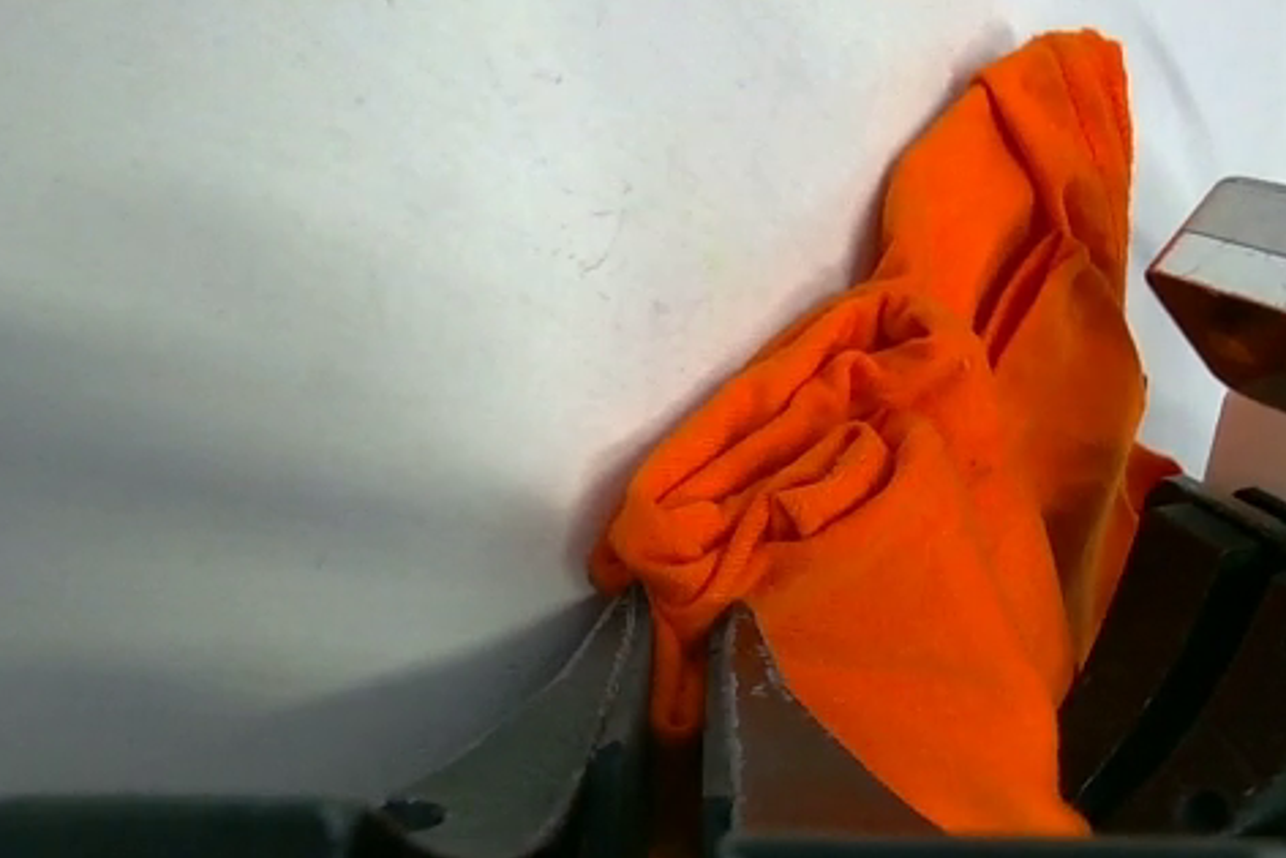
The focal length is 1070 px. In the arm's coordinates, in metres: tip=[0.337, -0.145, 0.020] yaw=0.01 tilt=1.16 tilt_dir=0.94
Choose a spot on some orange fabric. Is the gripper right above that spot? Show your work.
Orange fabric: pixel (919, 480)
Going straight down, the gripper lands at: (633, 612)
Gap right in the picture ≈ 0.037 m
Gap up in the picture ≈ 0.019 m
Picture right, in the arm's axes = (cos(yaw), sin(yaw)) = (cos(0.01), sin(0.01)) = (1.000, 0.010)
Picture up, in the arm's axes = (-sin(yaw), cos(yaw)) = (-0.010, 1.000)
Move = gap right × picture right + gap up × picture up = 0.037 × (1.000, 0.010) + 0.019 × (-0.010, 1.000) = (0.037, 0.019) m
Goal = tip + move = (0.337, -0.145) + (0.037, 0.019) = (0.374, -0.126) m
Distance to move = √(0.037² + 0.019²) = 0.042 m
Lined up (within 0.02 m)? 0.042 ≥ 0.02, so no
